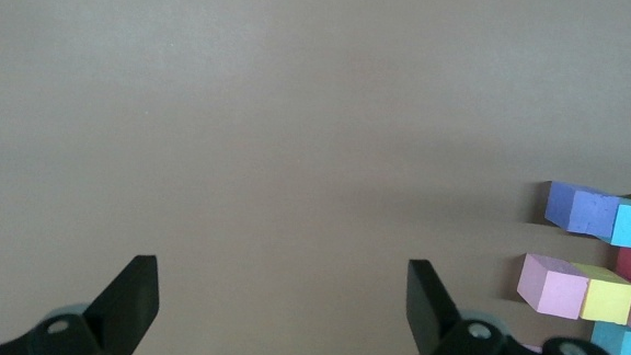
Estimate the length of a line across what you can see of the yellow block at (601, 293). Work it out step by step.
Actual size ≈ 7.5 cm
Opposite edges: (598, 320), (605, 269)
Size in the image = √((605 − 598)² + (320 − 269)²) = 51 px
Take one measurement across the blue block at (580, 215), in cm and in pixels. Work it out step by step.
Actual size ≈ 6.2 cm
Opposite edges: (577, 232), (586, 188)
Size in the image = √((586 − 577)² + (232 − 188)²) = 45 px
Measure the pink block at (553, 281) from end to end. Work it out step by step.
Actual size ≈ 8.2 cm
Opposite edges: (545, 313), (559, 260)
Size in the image = √((559 − 545)² + (313 − 260)²) = 55 px
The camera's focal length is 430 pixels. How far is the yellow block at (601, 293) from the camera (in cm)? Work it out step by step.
Depth = focal length × actual size / size in the image = 430 × 7.5 / 51 = 63.2 cm
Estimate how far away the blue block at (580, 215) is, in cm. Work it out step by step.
Depth = focal length × actual size / size in the image = 430 × 6.2 / 45 = 59.2 cm
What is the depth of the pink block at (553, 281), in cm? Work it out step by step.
Depth = focal length × actual size / size in the image = 430 × 8.2 / 55 = 64.1 cm
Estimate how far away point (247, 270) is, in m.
0.65
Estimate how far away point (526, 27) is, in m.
0.62
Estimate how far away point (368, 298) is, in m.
0.65
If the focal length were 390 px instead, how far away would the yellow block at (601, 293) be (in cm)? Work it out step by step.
Depth = focal length × actual size / size in the image = 390 × 7.5 / 51 = 57.4 cm
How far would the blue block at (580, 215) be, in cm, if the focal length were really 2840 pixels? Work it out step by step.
Depth = focal length × actual size / size in the image = 2840 × 6.2 / 45 = 391.3 cm
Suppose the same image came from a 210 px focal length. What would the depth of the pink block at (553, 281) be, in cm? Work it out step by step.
Depth = focal length × actual size / size in the image = 210 × 8.2 / 55 = 31.3 cm
